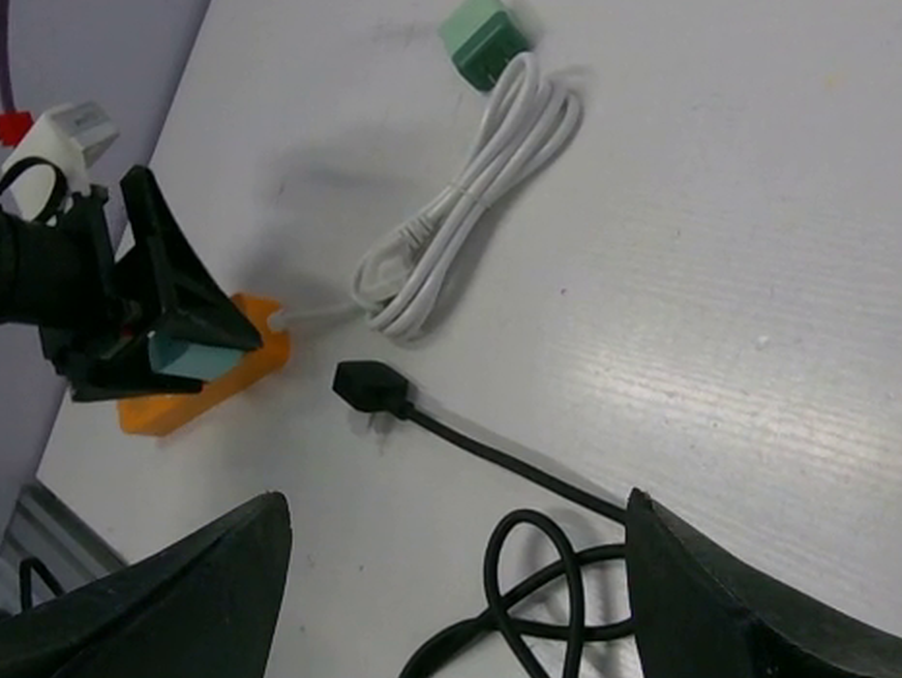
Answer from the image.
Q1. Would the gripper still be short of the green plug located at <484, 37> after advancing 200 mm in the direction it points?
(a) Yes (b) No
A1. (a)

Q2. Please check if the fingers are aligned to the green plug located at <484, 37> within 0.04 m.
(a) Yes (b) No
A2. (b)

